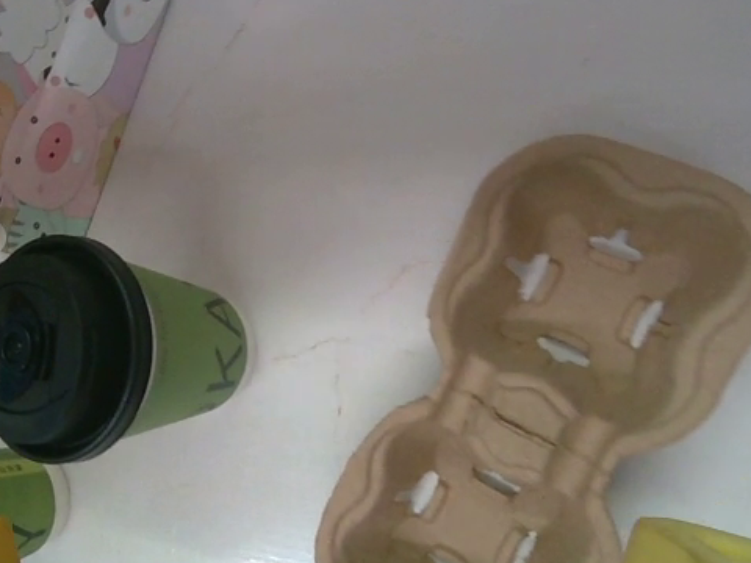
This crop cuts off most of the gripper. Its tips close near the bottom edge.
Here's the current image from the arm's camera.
The distance separating the brown pulp cup carrier at (604, 294) from the fingertips is 20.4 cm.
